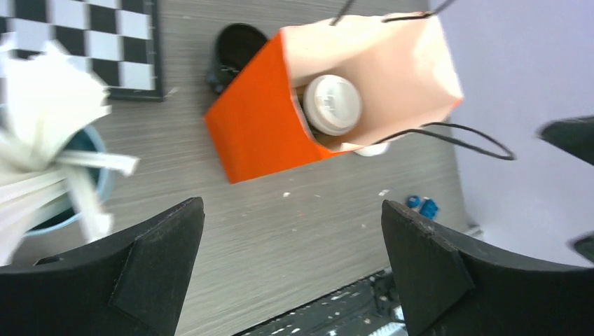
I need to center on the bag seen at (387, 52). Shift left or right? right
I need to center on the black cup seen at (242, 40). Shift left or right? left
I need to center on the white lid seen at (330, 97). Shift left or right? right
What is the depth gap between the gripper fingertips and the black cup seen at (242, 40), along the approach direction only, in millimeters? ~334 millimeters
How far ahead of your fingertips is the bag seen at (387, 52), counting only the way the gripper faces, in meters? ~0.297 meters
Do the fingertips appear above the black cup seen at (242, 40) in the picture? no
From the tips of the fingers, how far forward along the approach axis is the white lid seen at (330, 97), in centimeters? ~27.7 centimeters
